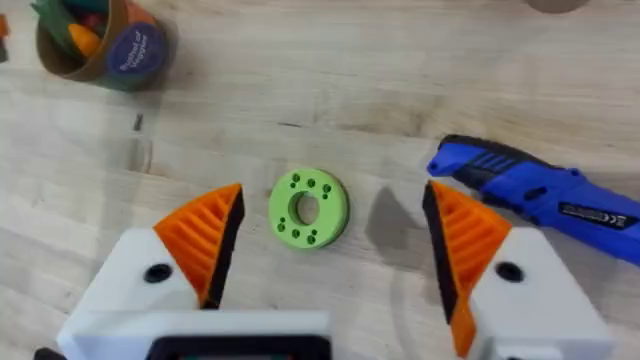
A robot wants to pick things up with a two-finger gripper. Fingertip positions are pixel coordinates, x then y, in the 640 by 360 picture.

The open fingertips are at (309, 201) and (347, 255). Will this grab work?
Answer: Yes

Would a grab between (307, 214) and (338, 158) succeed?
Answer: Yes

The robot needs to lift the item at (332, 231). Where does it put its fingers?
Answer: [[310, 205], [312, 161]]

